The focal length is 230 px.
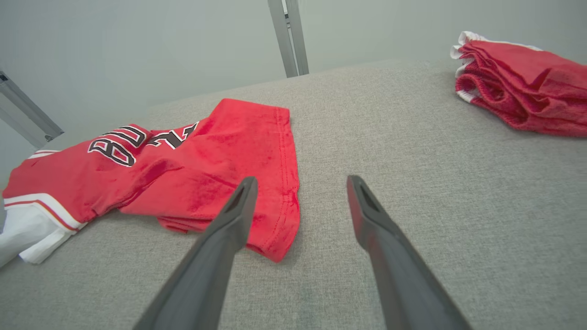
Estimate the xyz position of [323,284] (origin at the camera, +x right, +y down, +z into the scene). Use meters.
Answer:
(0.022, 0.088, 0.166)

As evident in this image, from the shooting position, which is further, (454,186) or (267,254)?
(454,186)

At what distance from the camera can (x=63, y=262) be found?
0.228 metres

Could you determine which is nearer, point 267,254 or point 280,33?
point 267,254

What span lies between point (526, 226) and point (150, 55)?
907 mm

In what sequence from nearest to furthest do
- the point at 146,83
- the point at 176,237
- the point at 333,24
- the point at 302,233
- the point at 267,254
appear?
1. the point at 267,254
2. the point at 302,233
3. the point at 176,237
4. the point at 333,24
5. the point at 146,83

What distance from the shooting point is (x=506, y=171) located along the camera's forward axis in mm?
191

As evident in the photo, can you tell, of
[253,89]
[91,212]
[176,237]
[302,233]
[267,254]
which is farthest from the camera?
[253,89]

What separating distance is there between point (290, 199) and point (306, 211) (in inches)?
0.71

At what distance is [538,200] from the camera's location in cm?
17.0

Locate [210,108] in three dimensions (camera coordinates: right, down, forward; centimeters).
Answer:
(-14.3, -9.9, 39.4)

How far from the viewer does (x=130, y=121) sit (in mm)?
444

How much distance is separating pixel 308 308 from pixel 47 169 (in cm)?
34.9

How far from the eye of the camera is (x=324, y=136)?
269 mm

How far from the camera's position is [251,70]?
2.381 feet

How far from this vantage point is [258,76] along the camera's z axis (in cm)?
73.8

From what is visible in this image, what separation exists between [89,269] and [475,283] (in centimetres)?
33.3

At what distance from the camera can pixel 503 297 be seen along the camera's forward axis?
139mm

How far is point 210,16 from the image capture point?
24.45 inches

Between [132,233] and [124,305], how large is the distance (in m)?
0.069

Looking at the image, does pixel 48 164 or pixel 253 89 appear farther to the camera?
pixel 253 89

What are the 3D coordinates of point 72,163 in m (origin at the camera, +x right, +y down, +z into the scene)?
(-0.274, -0.002, 0.270)

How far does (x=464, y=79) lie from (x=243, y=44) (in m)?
0.600
